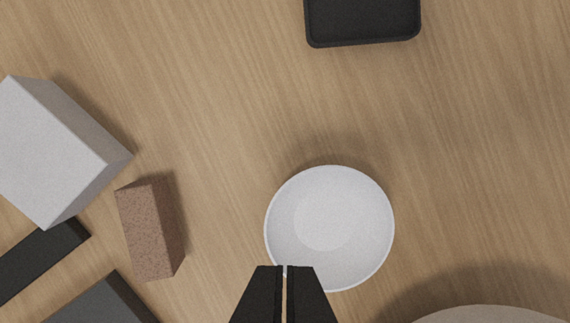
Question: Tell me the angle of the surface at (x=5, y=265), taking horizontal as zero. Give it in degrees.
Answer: 0

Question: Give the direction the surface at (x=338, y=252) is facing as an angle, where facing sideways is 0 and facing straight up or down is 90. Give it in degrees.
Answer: 56

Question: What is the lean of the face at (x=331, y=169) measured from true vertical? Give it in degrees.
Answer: 33

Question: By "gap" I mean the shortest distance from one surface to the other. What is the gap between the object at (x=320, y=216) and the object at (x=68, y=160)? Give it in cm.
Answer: 11.1

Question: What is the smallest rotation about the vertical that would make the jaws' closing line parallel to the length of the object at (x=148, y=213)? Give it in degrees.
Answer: 78

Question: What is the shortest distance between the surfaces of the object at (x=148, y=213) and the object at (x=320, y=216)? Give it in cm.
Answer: 6.8

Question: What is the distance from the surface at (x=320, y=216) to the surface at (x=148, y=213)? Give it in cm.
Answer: 13.1

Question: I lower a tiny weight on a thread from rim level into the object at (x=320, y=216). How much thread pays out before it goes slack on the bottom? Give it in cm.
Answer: 2.3

